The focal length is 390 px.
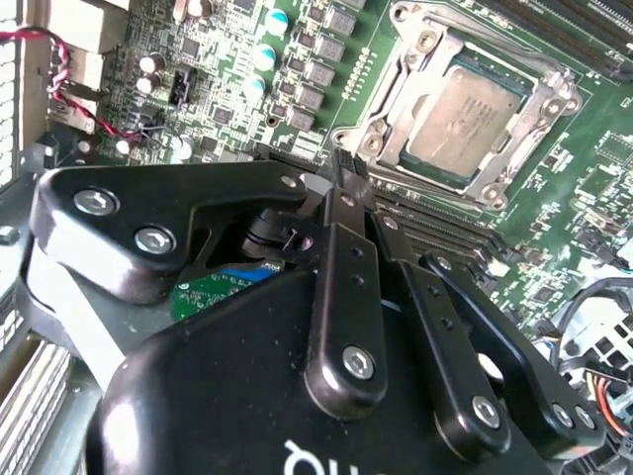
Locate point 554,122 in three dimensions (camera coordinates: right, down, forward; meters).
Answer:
(0.114, -0.054, 0.185)

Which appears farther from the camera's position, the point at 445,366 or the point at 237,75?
the point at 237,75

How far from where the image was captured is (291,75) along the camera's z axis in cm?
16.8

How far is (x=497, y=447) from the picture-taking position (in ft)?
0.224

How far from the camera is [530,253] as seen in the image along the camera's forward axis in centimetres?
23.7

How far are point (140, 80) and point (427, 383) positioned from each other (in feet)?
0.490

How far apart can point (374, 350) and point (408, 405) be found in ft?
0.043

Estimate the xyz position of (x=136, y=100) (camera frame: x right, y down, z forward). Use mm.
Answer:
(-77, -59, 169)

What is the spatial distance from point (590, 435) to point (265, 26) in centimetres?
16.9

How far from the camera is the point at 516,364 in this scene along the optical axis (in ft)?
0.338

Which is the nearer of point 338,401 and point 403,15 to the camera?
point 338,401

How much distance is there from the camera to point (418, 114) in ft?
0.577

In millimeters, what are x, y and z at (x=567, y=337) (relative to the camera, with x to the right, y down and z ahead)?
(202, 81, 309)

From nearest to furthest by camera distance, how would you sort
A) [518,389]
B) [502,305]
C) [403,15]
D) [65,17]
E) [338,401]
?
[338,401] → [518,389] → [65,17] → [403,15] → [502,305]

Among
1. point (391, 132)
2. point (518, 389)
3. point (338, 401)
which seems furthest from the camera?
point (391, 132)

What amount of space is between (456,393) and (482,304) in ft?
0.170

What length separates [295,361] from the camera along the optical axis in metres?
0.070

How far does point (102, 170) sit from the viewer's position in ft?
0.270

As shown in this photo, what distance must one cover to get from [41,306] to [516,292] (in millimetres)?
258

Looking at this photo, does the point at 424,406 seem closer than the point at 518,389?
Yes

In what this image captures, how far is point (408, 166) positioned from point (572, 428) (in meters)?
0.133

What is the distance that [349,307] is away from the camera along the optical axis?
3.14 inches

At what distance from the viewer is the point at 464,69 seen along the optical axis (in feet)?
0.546
